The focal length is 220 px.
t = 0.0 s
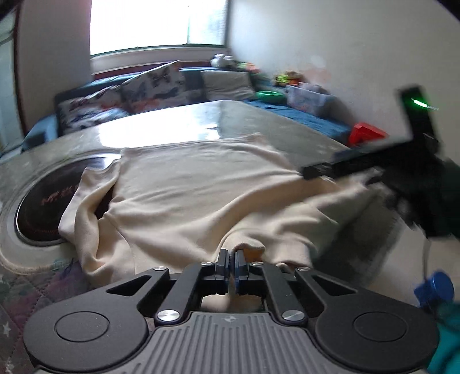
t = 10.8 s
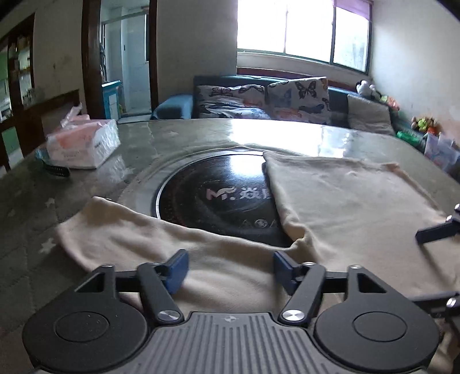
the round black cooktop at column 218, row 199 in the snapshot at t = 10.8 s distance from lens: 24 cm
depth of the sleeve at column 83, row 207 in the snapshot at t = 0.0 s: 20 cm
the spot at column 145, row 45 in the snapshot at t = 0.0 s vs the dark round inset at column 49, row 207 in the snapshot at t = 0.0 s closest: The dark round inset at column 49, row 207 in the snapshot at t = 0.0 s
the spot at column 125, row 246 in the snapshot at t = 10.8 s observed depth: 17 cm
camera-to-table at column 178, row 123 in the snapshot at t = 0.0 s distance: 49 cm
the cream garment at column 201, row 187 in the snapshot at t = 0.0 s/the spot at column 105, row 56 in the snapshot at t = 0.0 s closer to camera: The cream garment at column 201, row 187 in the snapshot at t = 0.0 s
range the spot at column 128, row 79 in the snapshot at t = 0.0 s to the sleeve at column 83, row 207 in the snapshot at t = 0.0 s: 188 cm
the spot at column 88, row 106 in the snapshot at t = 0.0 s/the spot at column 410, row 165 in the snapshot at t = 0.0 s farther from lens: The spot at column 88, row 106 in the snapshot at t = 0.0 s
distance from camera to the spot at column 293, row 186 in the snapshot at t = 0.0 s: 26 cm
